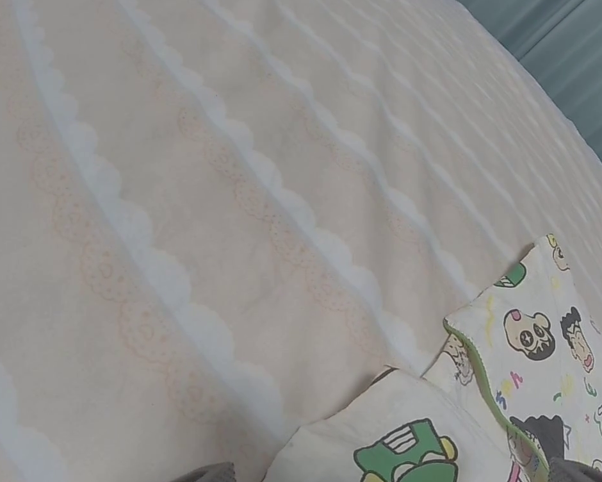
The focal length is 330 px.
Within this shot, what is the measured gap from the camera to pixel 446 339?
0.567ft

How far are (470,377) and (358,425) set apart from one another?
79mm

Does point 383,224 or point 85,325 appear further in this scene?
point 383,224

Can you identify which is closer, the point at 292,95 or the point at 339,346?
the point at 339,346

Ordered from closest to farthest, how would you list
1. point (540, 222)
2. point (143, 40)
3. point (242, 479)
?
point (242, 479)
point (143, 40)
point (540, 222)

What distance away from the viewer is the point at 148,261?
5.40 inches

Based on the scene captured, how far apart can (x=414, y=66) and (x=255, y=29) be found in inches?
8.11

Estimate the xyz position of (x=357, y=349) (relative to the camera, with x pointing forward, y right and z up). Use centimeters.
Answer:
(14.9, 2.5, -5.0)

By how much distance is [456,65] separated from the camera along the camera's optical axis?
0.475 meters

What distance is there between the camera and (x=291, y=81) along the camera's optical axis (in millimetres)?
248

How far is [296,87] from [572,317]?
0.310m

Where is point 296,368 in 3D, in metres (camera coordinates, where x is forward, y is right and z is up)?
(0.134, -0.003, -0.053)

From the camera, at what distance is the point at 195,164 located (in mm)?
173

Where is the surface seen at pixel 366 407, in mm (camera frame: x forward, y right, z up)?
(131, 26, -73)

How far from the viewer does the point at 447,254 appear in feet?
0.697

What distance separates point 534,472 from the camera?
12.8 centimetres

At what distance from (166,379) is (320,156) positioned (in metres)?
0.155

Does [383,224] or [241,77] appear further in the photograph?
[241,77]

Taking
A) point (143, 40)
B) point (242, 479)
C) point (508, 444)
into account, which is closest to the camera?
point (242, 479)

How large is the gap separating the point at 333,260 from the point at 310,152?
77 mm

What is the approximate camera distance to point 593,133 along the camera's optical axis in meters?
1.002

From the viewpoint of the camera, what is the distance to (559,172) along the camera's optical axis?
46.1 centimetres

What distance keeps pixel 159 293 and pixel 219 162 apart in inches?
3.09
